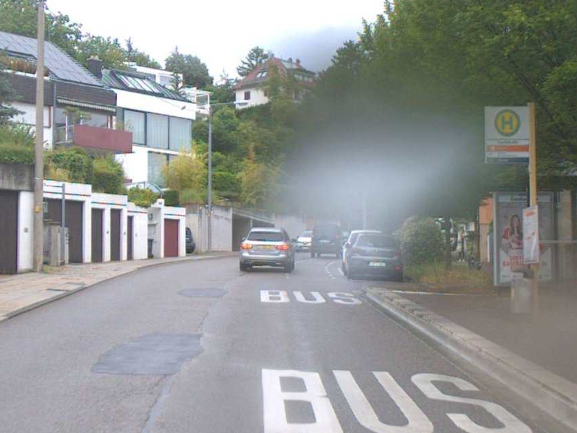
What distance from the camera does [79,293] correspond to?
23.0 meters

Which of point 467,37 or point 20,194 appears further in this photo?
point 20,194

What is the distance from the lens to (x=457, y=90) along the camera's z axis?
2032 centimetres

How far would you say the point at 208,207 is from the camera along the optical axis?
6660 centimetres

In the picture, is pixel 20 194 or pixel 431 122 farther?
pixel 20 194

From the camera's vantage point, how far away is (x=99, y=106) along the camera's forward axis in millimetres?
65494

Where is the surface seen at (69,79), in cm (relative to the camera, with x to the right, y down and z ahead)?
(-1290, -770, 6443)

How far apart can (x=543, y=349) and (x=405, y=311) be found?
7.21 metres

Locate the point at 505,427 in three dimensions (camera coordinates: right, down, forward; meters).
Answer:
(1.77, 1.63, 8.93)

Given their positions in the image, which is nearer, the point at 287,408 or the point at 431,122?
the point at 287,408

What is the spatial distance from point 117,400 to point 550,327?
8.45m

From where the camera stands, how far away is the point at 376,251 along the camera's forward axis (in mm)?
33832

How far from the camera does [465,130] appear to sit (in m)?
21.7

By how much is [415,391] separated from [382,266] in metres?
23.2

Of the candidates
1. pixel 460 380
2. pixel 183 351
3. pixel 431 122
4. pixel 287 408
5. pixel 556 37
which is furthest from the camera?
pixel 431 122

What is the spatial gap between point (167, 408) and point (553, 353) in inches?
206

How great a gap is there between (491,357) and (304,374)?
247cm

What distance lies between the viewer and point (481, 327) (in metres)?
15.9

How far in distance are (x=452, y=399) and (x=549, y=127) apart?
1030 centimetres

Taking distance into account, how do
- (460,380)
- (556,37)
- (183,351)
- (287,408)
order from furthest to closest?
(556,37), (183,351), (460,380), (287,408)

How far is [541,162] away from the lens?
1972 cm

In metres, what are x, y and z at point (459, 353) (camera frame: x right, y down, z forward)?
(2.24, 1.72, 14.49)

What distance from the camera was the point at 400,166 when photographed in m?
34.2
